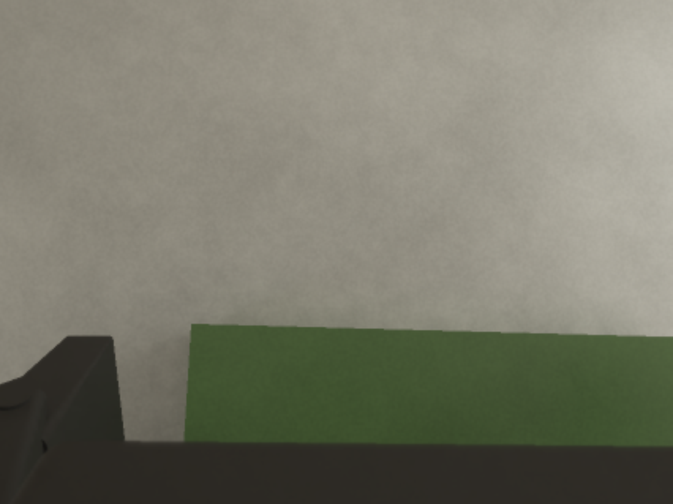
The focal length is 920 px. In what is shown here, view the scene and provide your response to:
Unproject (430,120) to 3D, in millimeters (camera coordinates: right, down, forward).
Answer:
(22, -30, 209)

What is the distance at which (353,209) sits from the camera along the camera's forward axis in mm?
208

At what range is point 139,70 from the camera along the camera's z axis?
0.691 ft

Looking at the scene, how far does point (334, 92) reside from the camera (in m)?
0.210

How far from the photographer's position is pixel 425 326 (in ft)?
0.674

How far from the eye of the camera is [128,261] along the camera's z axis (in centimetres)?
20.7

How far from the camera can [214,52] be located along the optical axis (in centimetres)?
21.1

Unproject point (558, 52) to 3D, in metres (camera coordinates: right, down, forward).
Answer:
(0.052, -0.047, 0.211)

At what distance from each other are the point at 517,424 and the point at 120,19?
125 millimetres

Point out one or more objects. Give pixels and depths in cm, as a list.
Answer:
- block (443, 387): 17.6 cm

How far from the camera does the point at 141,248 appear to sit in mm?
207

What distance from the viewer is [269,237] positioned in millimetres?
207
